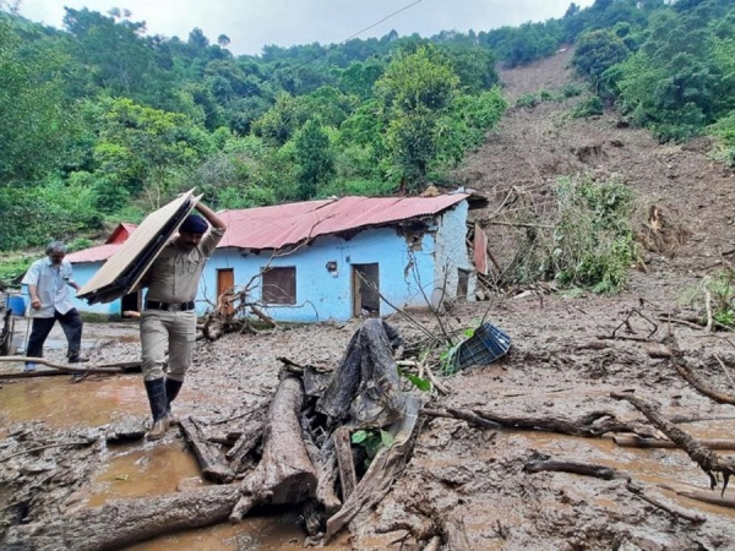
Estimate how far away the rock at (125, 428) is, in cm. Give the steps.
Edges: (105, 433), (149, 425)
True size ≈ 38.1 cm
Size in pixels = sqrt((149 - 105)^2 + (433 - 425)^2) = 45 px
Focal length ≈ 420 px
Depth = focal length * true size / size in pixels = 420 * 38.1 / 45 = 355.6 cm
